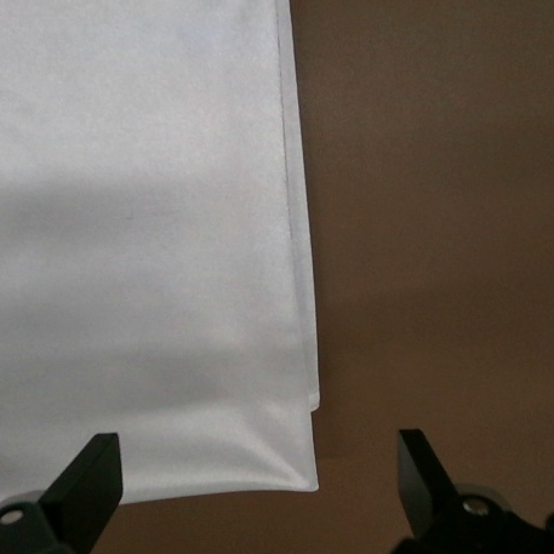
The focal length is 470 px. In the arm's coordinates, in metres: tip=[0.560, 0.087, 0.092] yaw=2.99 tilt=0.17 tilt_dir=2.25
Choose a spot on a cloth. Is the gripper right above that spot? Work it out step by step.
Cloth: at (107, 275)
Going straight down, the gripper lands at: (248, 342)
Gap right in the image ≈ -0.070 m
Gap up in the image ≈ 0.038 m
Image right, in the arm's axes = (cos(yaw), sin(yaw)) = (cos(2.99), sin(2.99)) = (-0.989, 0.151)
Image up, in the arm's axes = (-sin(yaw), cos(yaw)) = (-0.151, -0.989)
Move = gap right × image right + gap up × image up = -0.070 × (-0.989, 0.151) + 0.038 × (-0.151, -0.989) = (0.063, -0.048) m
New position = tip + move = (0.560, 0.087) + (0.063, -0.048) = (0.623, 0.039) m
Distance to move = √(0.063² + (-0.048)²) = 0.079 m
Lined up (within 0.02 m)? 0.079 ≥ 0.02, so no
